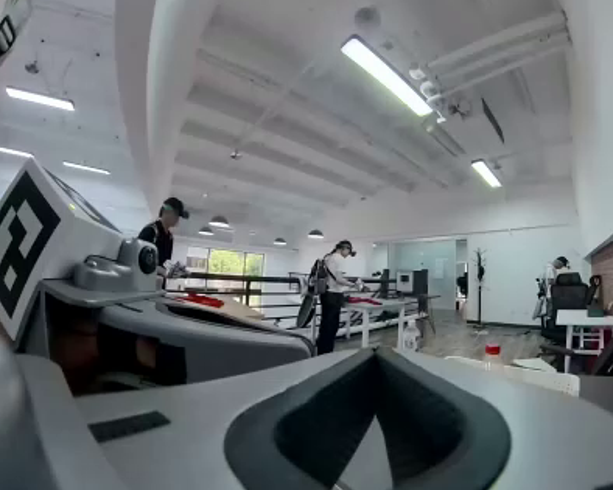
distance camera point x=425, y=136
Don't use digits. Three hundred thirty-eight centimetres
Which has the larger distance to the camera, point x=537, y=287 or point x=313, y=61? Point x=537, y=287
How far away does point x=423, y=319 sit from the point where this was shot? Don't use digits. Four hundred seventy-nine centimetres
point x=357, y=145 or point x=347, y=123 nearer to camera Point x=347, y=123
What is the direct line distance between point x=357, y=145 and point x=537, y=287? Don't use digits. Four hundred sixty-four centimetres
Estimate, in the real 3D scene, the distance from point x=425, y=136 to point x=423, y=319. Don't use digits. Three hundred ninety-nine centimetres
